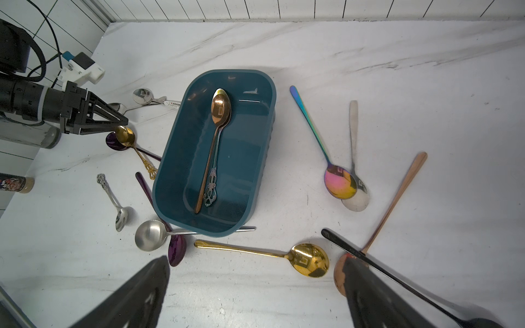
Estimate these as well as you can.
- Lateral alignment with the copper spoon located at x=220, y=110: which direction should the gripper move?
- left
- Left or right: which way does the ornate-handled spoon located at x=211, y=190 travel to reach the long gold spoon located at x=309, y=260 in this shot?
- right
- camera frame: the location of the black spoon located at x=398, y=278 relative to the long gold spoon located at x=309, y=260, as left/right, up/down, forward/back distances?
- right 10.7cm / down 1.7cm / back 1.0cm
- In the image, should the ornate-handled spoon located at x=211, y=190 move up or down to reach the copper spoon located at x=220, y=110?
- up
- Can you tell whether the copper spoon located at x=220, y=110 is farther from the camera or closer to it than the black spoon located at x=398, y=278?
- farther
